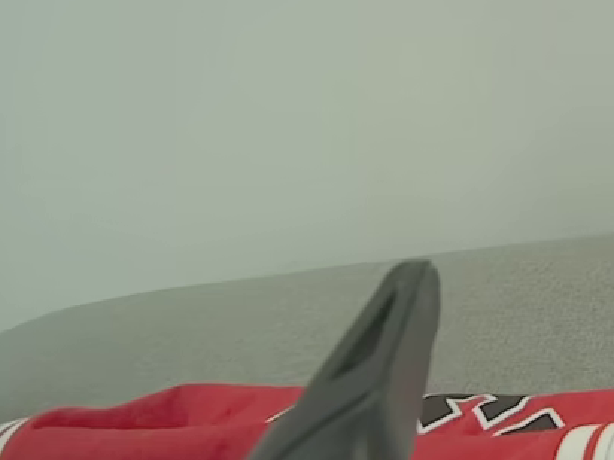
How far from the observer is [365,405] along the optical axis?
85mm

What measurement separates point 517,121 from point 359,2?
0.526 ft

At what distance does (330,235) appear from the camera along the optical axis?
2.447ft

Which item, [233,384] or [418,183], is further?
[418,183]

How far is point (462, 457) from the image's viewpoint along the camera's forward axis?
0.26m

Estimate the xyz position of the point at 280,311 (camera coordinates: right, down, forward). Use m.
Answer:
(-0.015, 0.055, 0.525)

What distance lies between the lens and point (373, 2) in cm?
60.8

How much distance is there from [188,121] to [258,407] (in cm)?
43.0

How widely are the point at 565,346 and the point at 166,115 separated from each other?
1.711 feet

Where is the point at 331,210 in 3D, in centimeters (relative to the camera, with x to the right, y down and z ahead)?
(2.5, -1.9, 73.1)

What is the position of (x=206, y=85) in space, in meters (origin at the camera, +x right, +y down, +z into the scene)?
(-0.086, -0.133, 0.736)

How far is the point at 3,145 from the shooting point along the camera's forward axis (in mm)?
907

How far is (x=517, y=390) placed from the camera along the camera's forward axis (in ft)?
1.09

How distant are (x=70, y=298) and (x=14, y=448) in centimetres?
64.7

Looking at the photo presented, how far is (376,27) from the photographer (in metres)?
0.62

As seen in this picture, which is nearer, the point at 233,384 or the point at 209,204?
the point at 233,384

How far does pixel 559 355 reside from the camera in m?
0.34

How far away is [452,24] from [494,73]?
0.166 ft

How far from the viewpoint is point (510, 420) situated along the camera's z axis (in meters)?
0.29

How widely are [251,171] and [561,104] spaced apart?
0.32 m
